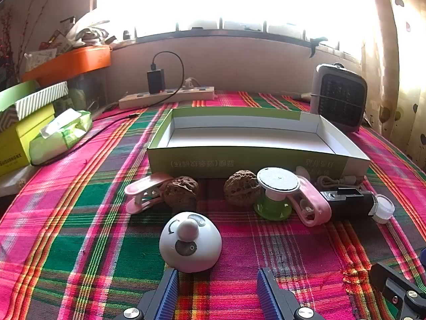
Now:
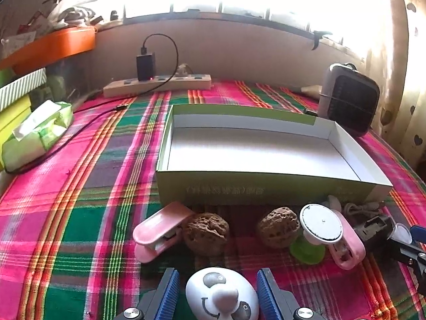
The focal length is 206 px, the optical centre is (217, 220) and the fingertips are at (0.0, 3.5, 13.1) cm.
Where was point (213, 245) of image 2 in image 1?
[183, 197]
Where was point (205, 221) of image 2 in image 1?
[179, 180]
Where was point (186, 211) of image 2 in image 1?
[168, 177]
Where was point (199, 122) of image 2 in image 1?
[196, 123]
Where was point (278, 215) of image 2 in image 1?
[238, 175]
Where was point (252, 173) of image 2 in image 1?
[222, 147]
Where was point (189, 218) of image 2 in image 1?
[169, 181]
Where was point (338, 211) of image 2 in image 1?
[303, 177]
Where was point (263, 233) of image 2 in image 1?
[227, 191]
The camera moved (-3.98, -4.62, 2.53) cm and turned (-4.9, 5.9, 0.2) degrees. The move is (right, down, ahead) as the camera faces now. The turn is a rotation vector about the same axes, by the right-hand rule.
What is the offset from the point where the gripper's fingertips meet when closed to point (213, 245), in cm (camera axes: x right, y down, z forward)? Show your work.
Same point in image 1: (183, 197)
Lens distortion: small
With the camera's turn undone = (183, 197) rotated by (4.9, -5.9, -0.2) degrees = (160, 178)
Parallax in y = 178 − 245 = -67 px
Pixels from centre = 178 − 220 = -42 px
Depth = (focal length × move down − pixels from centre × move ahead) ÷ parallax = (206 × (-4.62) − (-42) × 2.53) ÷ (-67) = (-951.72 − (-106.26)) ÷ (-67) = -845.46 ÷ (-67) = 12.6 cm
Right of the camera = (x − centre x) × depth ÷ focal length = (213 − 217) × 12.6 ÷ 206 = -0.2 cm
Down from the camera = (y − centre y) × depth ÷ focal length = (245 − 220) × 12.6 ÷ 206 = 1.5 cm
From the fingertips = (right, down, depth) − fingertips = (-0.2, 1.5, 12.6) − (0.0, 3.5, 13.1) = (-0.2, -2.0, -0.5) cm
Between the fingers? no
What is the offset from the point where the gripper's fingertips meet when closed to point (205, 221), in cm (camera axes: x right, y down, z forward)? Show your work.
Same point in image 1: (179, 180)
Lens distortion: small
With the camera's turn undone = (179, 180) rotated by (4.9, -5.9, -0.2) degrees = (155, 160)
Parallax in y = 160 − 221 = -61 px
Pixels from centre = 160 − 220 = -60 px
Depth = (focal length × move down − pixels from centre × move ahead) ÷ parallax = (206 × (-4.62) − (-60) × 2.53) ÷ (-61) = (-951.72 − (-151.8)) ÷ (-61) = -799.92 ÷ (-61) = 13.1 cm
Right of the camera = (x − centre x) × depth ÷ focal length = (205 − 217) × 13.1 ÷ 206 = -0.8 cm
Down from the camera = (y − centre y) × depth ÷ focal length = (221 − 220) × 13.1 ÷ 206 = 0.1 cm
From the fingertips = (right, down, depth) − fingertips = (-0.8, 0.1, 13.1) − (0.0, 3.5, 13.1) = (-0.8, -3.4, 0.0) cm
Between the fingers? no
